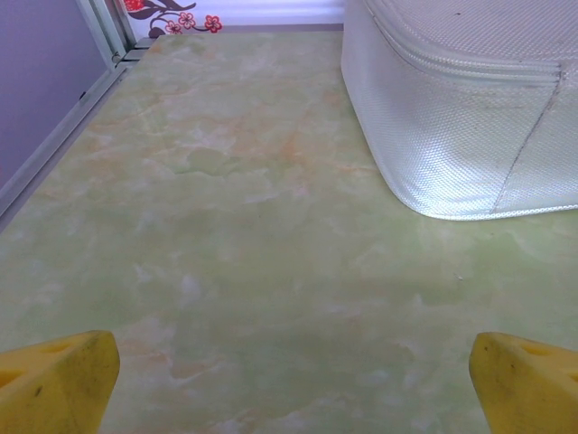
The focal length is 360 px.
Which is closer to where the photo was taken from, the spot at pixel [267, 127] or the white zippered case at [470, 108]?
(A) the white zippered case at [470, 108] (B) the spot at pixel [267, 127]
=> A
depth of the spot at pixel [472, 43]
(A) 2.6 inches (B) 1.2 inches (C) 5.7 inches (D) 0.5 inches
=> C
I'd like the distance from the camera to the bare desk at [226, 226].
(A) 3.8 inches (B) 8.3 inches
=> B
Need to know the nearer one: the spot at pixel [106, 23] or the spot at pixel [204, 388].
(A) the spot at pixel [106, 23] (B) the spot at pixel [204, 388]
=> B
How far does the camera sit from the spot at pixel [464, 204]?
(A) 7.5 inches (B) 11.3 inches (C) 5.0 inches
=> A
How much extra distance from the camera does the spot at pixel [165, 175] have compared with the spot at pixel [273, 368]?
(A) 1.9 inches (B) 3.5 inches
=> B
